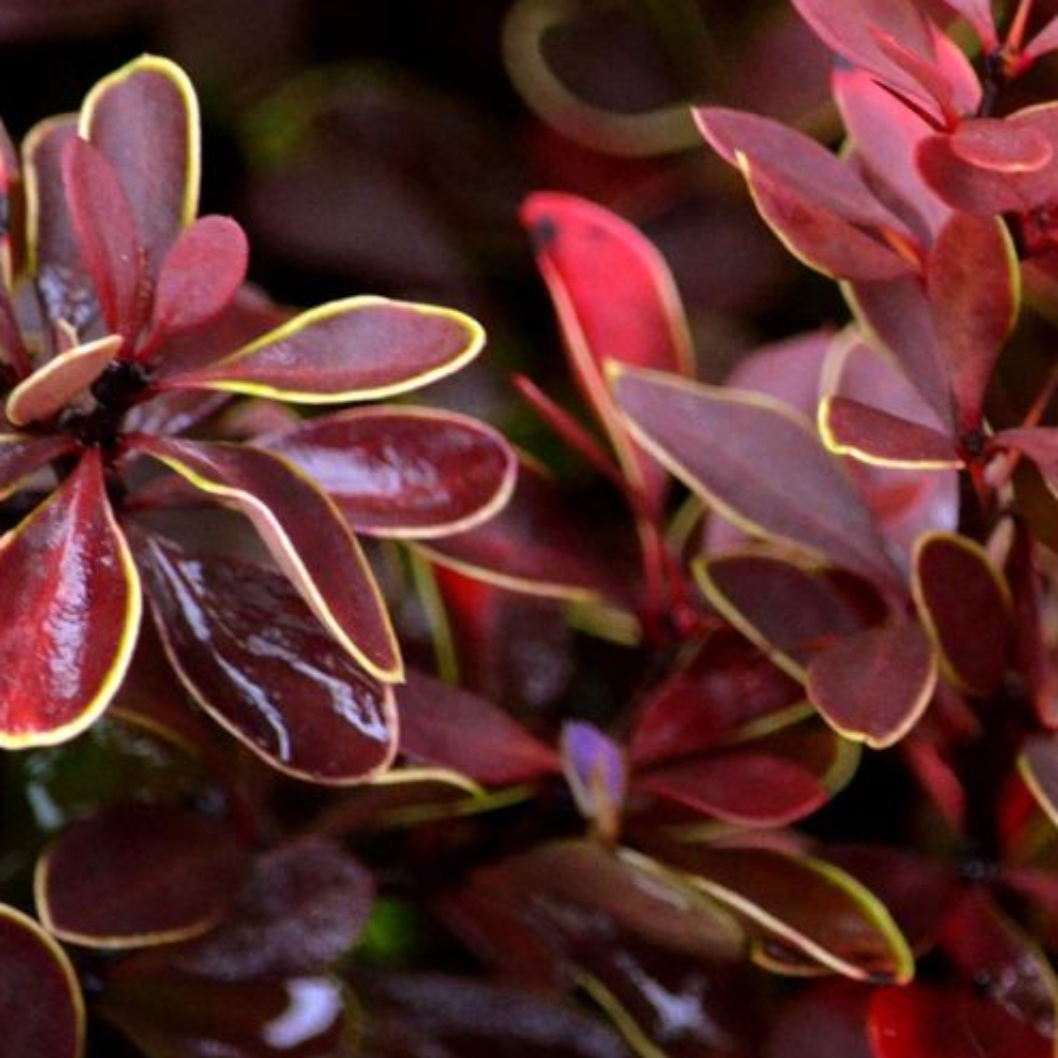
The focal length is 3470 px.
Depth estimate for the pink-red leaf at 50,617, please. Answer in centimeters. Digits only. 20
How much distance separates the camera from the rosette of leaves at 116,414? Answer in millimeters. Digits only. 203
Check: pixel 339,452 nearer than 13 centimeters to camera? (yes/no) no
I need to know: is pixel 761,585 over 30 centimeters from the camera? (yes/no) no
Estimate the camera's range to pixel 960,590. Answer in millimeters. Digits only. 215
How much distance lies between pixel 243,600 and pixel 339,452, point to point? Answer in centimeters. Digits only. 1
